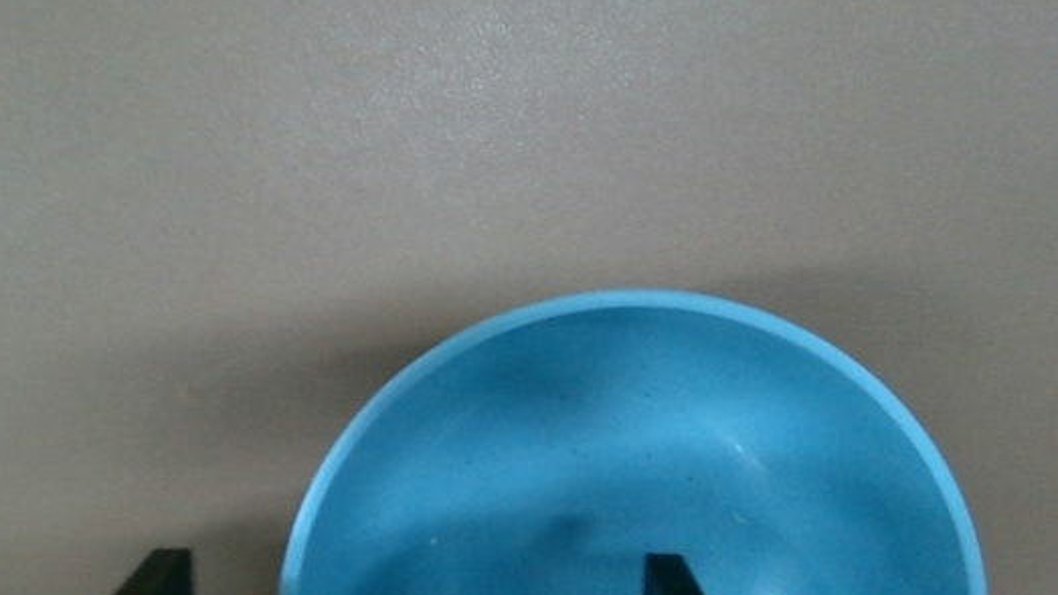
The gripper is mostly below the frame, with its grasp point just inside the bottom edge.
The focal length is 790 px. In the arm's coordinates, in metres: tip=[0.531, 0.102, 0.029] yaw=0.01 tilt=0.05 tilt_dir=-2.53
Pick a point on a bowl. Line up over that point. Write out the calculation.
Bowl: at (666, 448)
Spot straight below the gripper: (429, 528)
Gap right in the image ≈ 0.057 m
Gap up in the image ≈ 0.017 m
Image right, in the arm's axes = (cos(yaw), sin(yaw)) = (cos(0.01), sin(0.01)) = (1.000, 0.010)
Image up, in the arm's axes = (-sin(yaw), cos(yaw)) = (-0.010, 1.000)
Move = gap right × image right + gap up × image up = 0.057 × (1.000, 0.010) + 0.017 × (-0.010, 1.000) = (0.057, 0.018) m
Target = tip + move = (0.531, 0.102) + (0.057, 0.018) = (0.588, 0.120) m
Distance to move = √(0.057² + 0.018²) = 0.060 m
Lined up before the move (within 0.02 m)? 0.060 ≥ 0.02, so no
